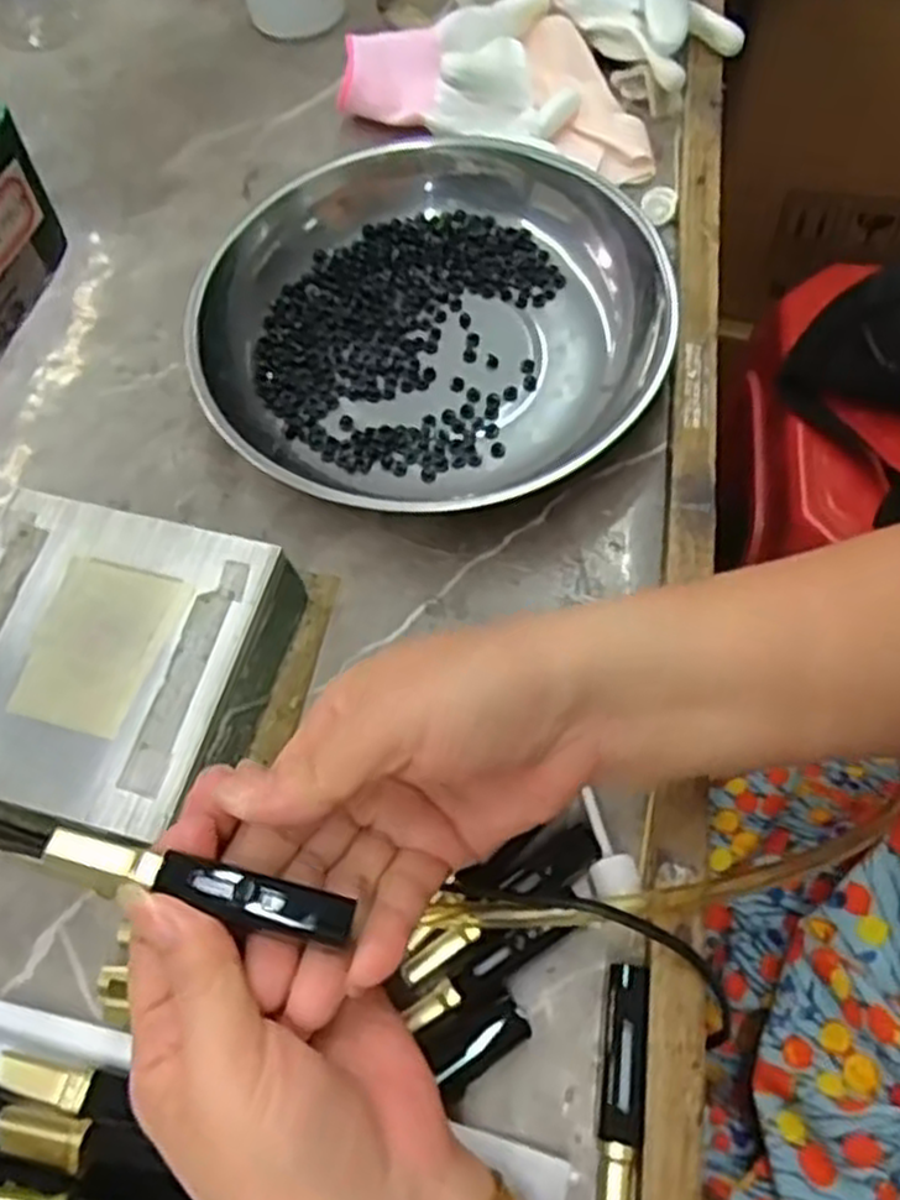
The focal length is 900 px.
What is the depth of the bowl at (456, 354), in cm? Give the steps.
Opposite edges: (185, 324), (679, 324)
Actual size ≈ 24.0 cm
Size in the image = 679 − 185 = 494 px
Distance = focal length × actual size / size in the image = 900 × 24.0 / 494 = 43.7 cm
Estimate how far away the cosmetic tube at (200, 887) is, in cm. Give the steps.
Opposite edges: (45, 848), (353, 932)
Actual size ≈ 8.5 cm
Size in the image = √((353 − 45)² + (932 − 848)²) = 319 px
Distance = focal length × actual size / size in the image = 900 × 8.5 / 319 = 24.0 cm
